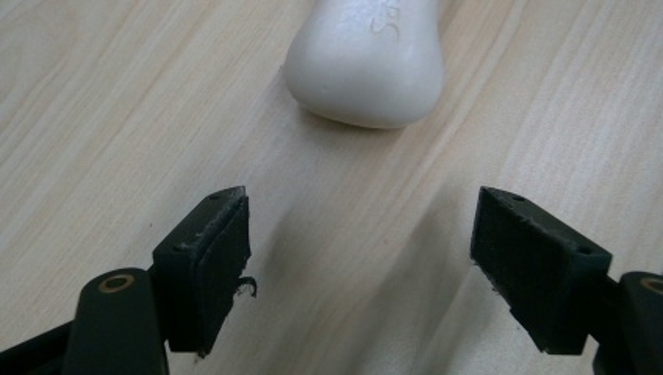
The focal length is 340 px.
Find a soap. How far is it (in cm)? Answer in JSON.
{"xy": [368, 64], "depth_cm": 10.0}
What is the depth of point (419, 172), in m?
0.123
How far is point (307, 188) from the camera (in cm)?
12.4
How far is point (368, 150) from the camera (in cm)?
12.6
